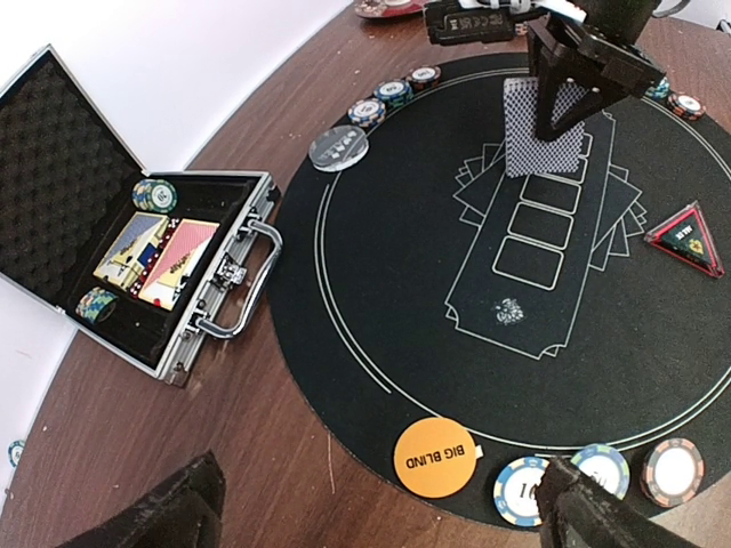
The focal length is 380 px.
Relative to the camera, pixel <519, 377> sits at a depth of 222 mm.
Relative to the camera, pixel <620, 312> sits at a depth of 222 mm.
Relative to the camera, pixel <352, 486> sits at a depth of 217 mm.
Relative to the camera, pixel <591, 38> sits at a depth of 156 mm.
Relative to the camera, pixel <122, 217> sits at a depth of 378 mm.
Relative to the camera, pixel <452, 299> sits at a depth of 261 mm.
